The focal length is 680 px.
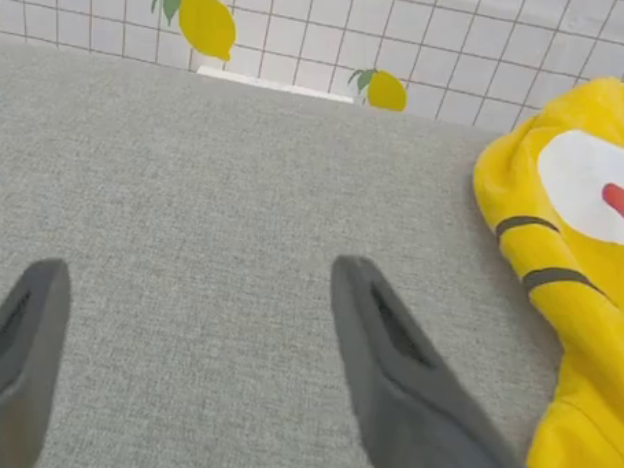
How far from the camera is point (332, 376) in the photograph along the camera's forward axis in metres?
0.235

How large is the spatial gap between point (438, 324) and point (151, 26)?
2.522ft

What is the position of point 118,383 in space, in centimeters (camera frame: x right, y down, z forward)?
(-6.3, 4.9, 21.4)

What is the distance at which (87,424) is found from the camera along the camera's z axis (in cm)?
19.9

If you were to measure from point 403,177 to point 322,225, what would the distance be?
0.070 meters

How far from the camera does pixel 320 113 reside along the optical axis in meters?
0.412

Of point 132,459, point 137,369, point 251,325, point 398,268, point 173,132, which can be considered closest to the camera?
point 132,459

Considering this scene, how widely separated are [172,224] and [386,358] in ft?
0.672

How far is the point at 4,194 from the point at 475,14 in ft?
2.413

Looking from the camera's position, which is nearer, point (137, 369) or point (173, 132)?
point (137, 369)

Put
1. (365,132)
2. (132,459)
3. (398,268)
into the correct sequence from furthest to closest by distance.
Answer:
1. (365,132)
2. (398,268)
3. (132,459)

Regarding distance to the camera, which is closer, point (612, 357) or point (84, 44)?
point (612, 357)

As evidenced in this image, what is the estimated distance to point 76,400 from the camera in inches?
8.05

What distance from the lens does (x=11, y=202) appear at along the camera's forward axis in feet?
0.894

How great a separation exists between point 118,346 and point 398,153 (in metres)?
0.206

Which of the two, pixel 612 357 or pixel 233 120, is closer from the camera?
pixel 612 357

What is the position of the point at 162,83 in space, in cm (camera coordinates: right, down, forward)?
(-9.1, -9.3, 40.0)

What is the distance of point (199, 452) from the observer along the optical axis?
202 millimetres

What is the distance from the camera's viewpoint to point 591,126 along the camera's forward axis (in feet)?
1.184

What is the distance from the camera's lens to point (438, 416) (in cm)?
8.2

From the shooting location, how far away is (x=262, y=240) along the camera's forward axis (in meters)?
0.284

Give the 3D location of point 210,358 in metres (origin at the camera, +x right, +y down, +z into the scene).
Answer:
(-0.035, 0.043, 0.230)

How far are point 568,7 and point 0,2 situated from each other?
745 millimetres
